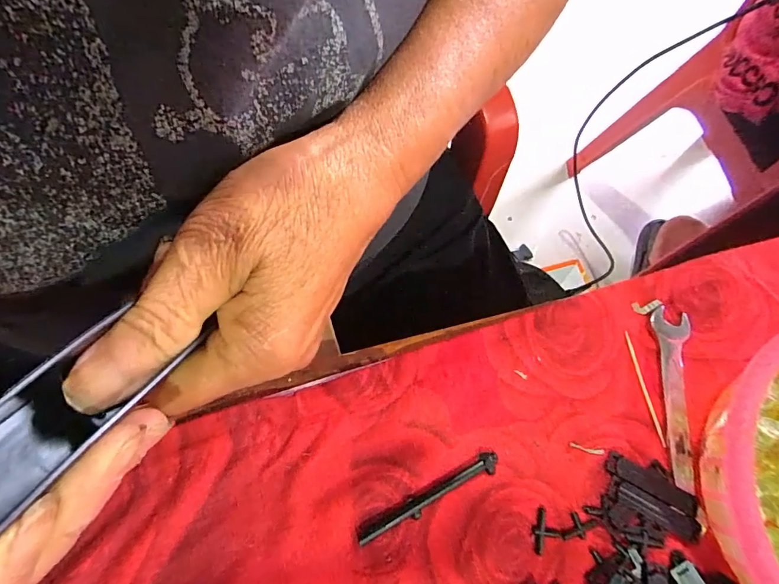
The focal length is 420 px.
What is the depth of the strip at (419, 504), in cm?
21.3
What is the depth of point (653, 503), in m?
0.216
